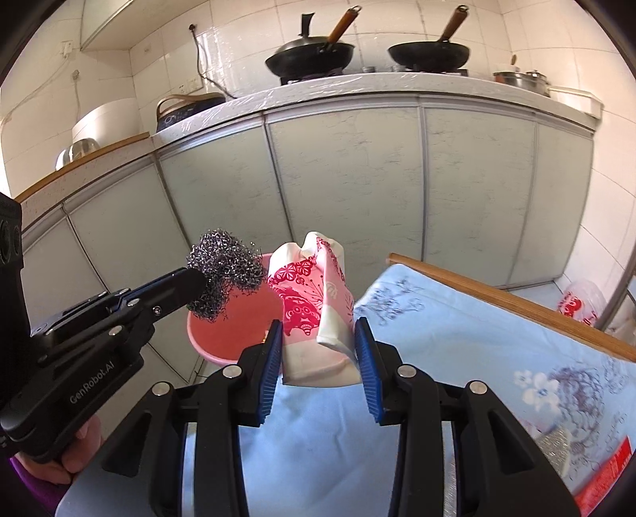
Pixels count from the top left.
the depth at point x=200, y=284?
0.137 metres

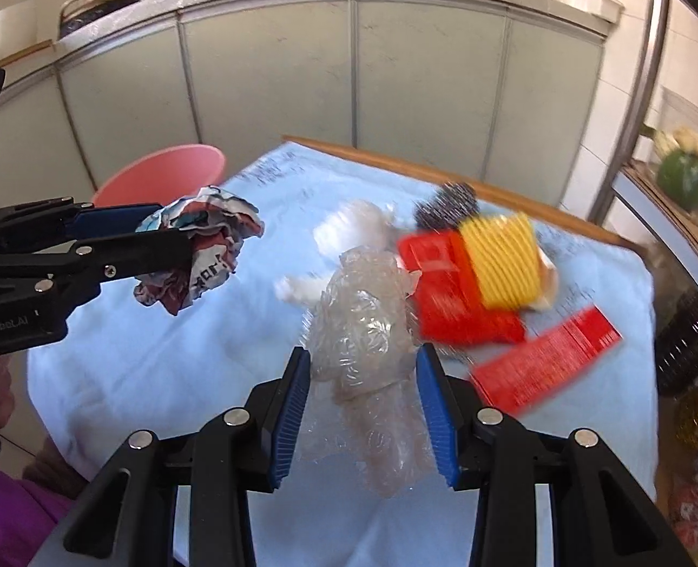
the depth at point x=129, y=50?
0.508 metres

